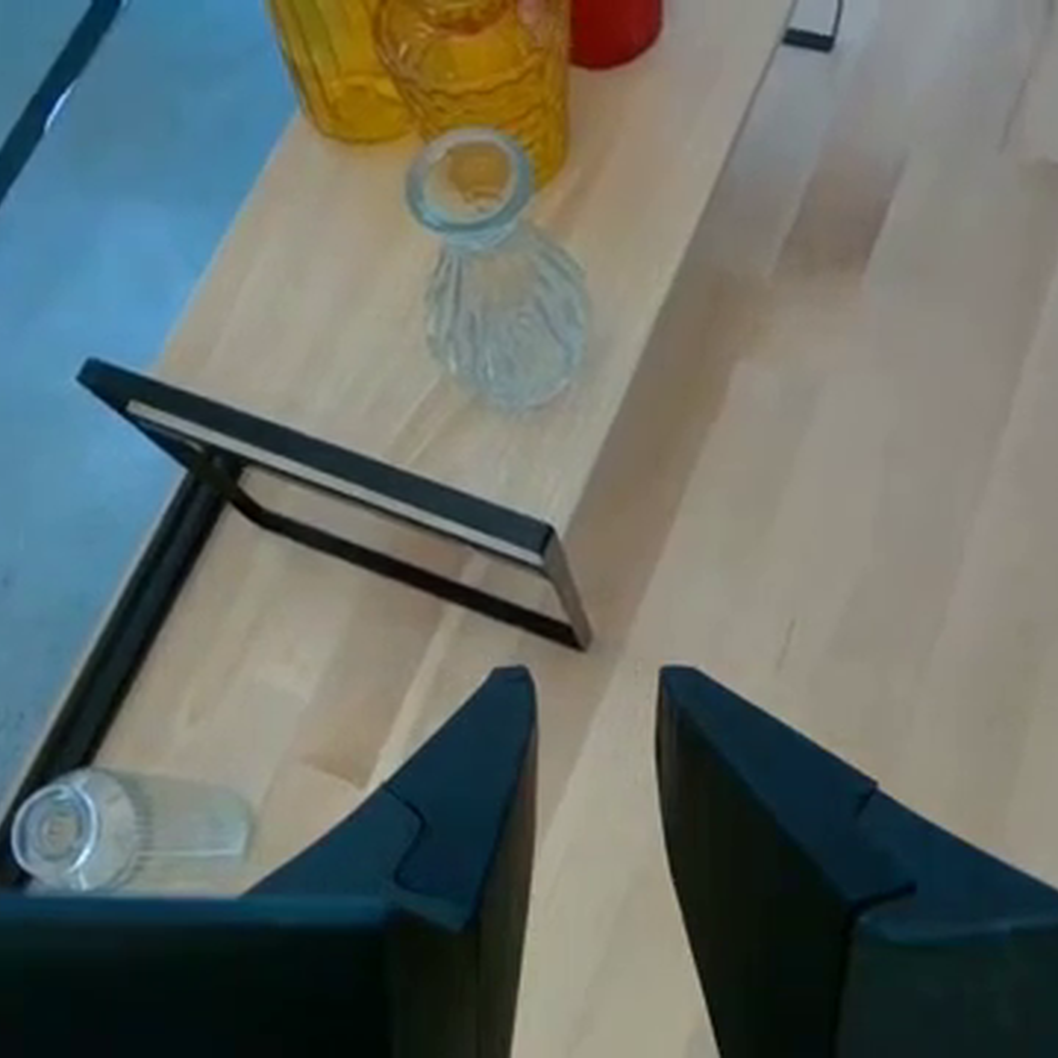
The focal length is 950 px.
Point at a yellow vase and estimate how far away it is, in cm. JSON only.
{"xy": [477, 54], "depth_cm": 34.1}
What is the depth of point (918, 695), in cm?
45.5
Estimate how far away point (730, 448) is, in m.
0.508
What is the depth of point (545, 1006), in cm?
43.9
